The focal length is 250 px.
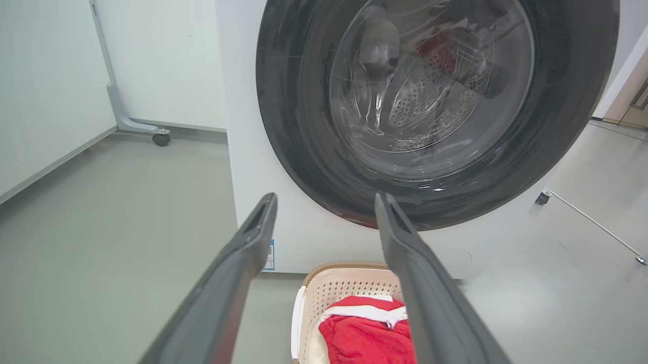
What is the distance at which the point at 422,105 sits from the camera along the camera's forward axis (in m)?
0.41

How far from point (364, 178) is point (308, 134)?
0.12 m

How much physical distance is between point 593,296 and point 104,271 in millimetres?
1345

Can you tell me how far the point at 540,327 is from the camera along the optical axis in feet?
1.96

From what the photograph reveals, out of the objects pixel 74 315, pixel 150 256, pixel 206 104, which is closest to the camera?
pixel 74 315

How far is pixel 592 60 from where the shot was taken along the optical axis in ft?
1.00

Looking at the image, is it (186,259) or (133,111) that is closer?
(186,259)

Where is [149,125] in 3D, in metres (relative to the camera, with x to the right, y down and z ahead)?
(-0.818, -0.327, 1.124)

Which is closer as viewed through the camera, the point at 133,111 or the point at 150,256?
the point at 150,256

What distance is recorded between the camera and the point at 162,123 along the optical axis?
3.671 ft

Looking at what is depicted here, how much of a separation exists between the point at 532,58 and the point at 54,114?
1.27m

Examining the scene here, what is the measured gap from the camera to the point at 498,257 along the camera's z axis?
769 mm

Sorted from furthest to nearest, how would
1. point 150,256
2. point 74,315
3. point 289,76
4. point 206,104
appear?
point 206,104
point 150,256
point 74,315
point 289,76

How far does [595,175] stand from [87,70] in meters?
2.34

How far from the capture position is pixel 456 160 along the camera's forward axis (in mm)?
435

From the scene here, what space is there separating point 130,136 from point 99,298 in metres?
0.90

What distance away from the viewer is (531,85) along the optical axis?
0.35 metres

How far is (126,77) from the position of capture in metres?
0.99

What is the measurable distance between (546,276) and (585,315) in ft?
0.43

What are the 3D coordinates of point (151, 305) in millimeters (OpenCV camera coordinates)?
(-375, 238, 518)

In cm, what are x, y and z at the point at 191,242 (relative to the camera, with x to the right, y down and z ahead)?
(-36.8, 13.2, 67.3)

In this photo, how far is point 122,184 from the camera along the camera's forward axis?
0.83 m
